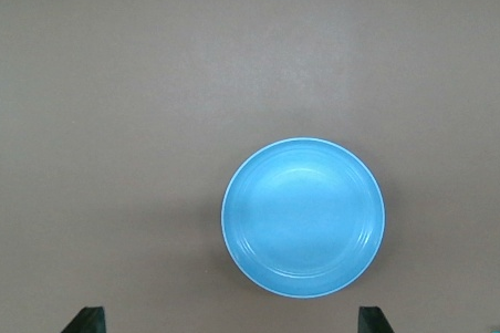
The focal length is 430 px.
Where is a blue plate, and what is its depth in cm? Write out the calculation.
Pixel: (302, 205)
Opposite edges: (221, 217), (384, 217)
Apparent span = 384 - 221 = 163 px
Real span ≈ 19.8 cm
Depth = focal length · real span / apparent span = 430 · 19.8 / 163 = 52.2 cm
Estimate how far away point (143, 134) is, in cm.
54.7
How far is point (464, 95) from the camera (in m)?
0.53
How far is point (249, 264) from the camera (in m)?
0.53
